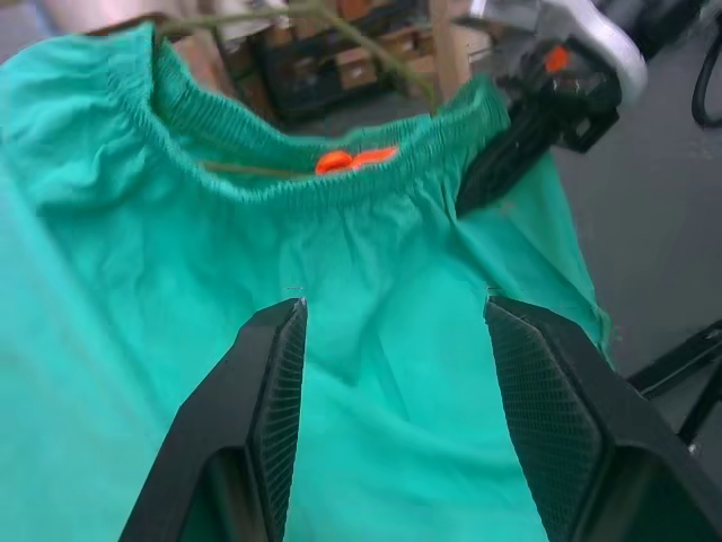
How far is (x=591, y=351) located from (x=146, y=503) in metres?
0.070

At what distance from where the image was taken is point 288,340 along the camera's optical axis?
83 mm

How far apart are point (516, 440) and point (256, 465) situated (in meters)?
0.053

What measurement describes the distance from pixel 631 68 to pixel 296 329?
220 millimetres

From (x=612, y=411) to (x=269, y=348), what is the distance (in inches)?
2.10

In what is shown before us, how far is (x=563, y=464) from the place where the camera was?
0.227ft

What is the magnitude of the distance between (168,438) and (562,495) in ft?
0.198

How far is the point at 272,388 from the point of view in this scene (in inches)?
2.78

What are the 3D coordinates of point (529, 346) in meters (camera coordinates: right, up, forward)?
(0.030, -0.013, 0.080)

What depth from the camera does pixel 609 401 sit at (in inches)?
2.50

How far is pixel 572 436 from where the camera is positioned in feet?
0.218

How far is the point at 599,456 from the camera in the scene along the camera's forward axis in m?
0.061

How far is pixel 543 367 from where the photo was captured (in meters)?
0.075

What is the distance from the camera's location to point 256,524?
0.217 ft

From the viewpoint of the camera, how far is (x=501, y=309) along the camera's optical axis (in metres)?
0.093

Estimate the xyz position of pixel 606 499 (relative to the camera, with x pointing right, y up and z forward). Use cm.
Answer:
(3.4, -3.2, 6.2)

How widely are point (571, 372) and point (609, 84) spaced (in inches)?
8.21

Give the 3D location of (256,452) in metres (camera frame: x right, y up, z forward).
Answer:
(-0.015, -0.026, 0.064)
